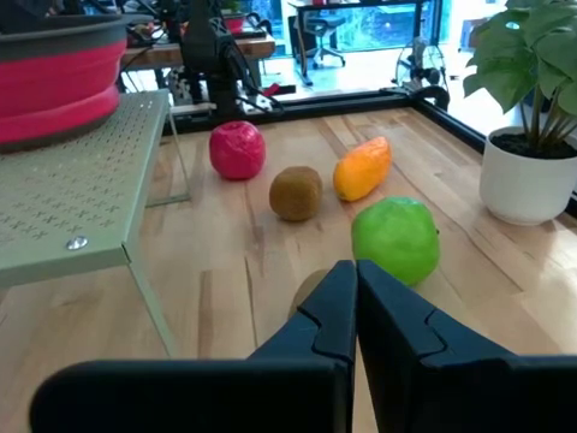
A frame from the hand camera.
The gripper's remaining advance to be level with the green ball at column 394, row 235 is 7.4 in.
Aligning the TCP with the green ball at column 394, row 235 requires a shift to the right.
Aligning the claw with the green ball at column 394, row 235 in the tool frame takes 1.8 in to the right and 2.7 in down.
